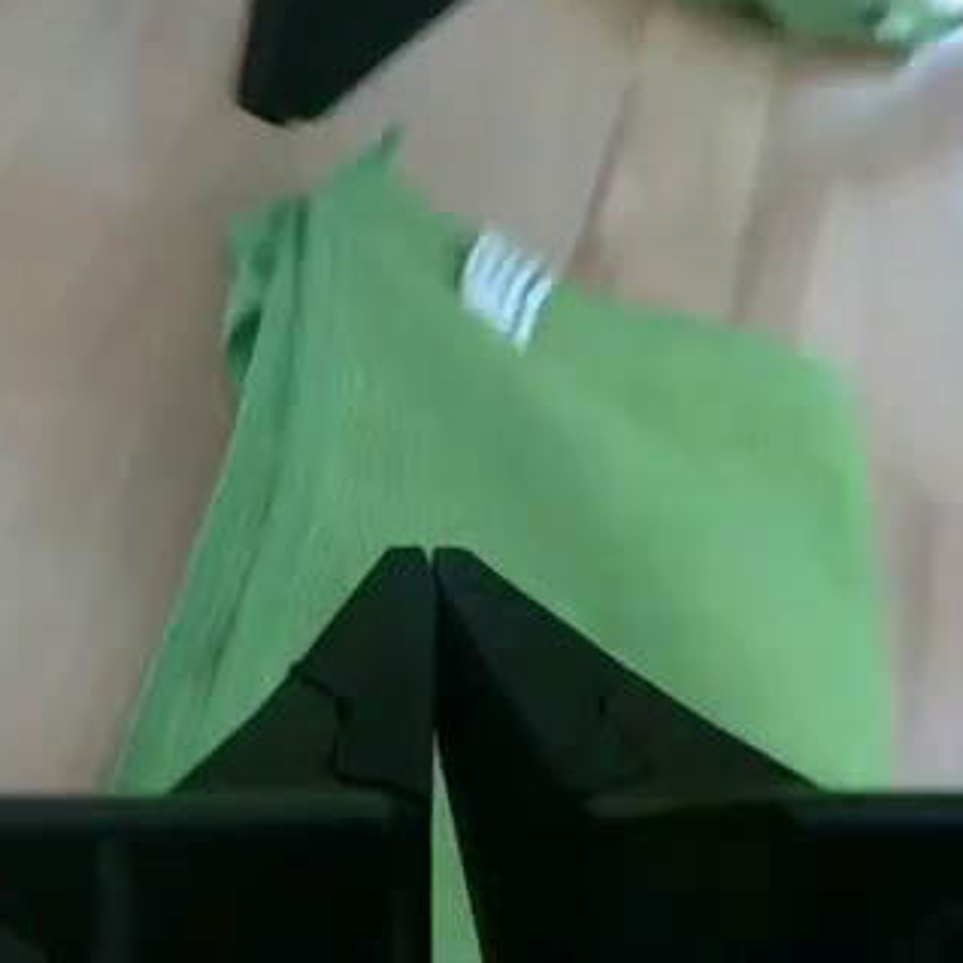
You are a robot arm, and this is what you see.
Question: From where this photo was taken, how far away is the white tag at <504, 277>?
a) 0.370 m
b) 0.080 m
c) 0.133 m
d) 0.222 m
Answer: d)

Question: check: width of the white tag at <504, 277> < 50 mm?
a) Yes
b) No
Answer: a)

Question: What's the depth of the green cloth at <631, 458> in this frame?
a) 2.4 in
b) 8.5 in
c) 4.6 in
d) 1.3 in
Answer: b)

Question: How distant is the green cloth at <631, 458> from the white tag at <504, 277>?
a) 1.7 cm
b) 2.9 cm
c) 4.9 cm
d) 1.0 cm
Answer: c)

